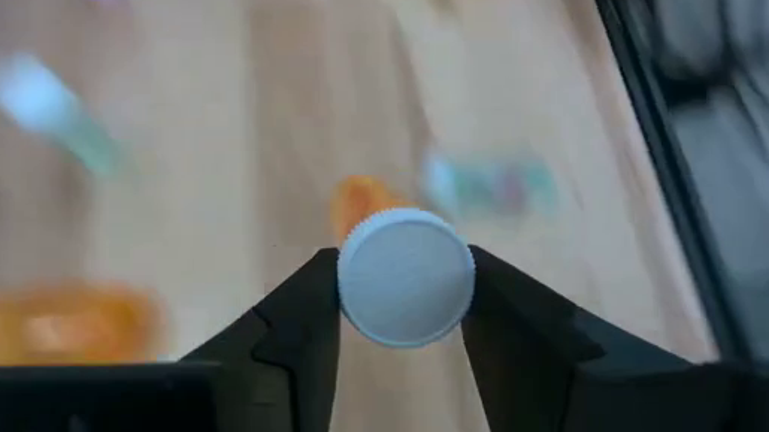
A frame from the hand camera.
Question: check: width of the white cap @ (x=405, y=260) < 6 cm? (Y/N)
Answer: Y.

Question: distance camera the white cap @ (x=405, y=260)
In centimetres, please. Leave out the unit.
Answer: 9.1

